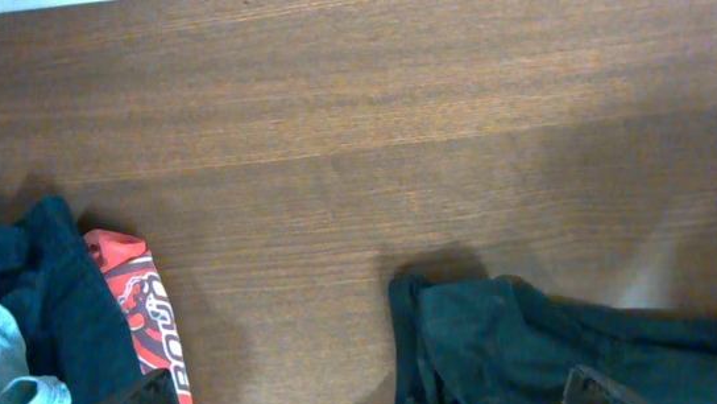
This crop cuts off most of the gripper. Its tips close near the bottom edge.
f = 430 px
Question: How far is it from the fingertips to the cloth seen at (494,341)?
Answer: About 0.241 m

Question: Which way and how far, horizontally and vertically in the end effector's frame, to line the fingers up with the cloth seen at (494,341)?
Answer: Right 0.089 m, down 0.134 m

